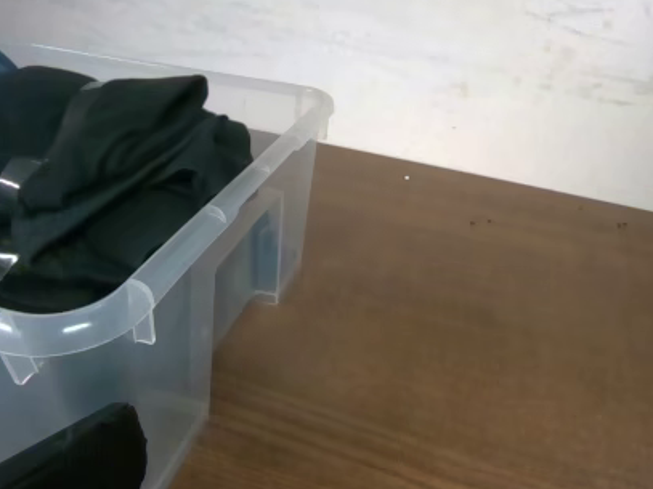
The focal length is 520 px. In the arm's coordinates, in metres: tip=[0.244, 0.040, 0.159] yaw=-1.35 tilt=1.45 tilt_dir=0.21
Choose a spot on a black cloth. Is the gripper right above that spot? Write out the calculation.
Black cloth: at (141, 154)
Going straight down, the gripper lands: below the image
Gap right in the image ≈ -0.114 m
Gap up in the image ≈ 0.160 m
Image right, in the arm's axes = (cos(yaw), sin(yaw)) = (cos(-1.35), sin(-1.35)) = (0.219, -0.976)
Image up, in the arm's axes = (-sin(yaw), cos(yaw)) = (0.976, 0.219)
Move = gap right · image right + gap up · image up = -0.114 · (0.219, -0.976) + 0.160 · (0.976, 0.219) = (0.131, 0.146) m
New position = tip + move = (0.244, 0.040) + (0.131, 0.146) = (0.375, 0.186) m
Length of the move = √(0.131² + 0.146²) = 0.196 m
Lined up (within 0.02 m)? 0.196 ≥ 0.02, so no
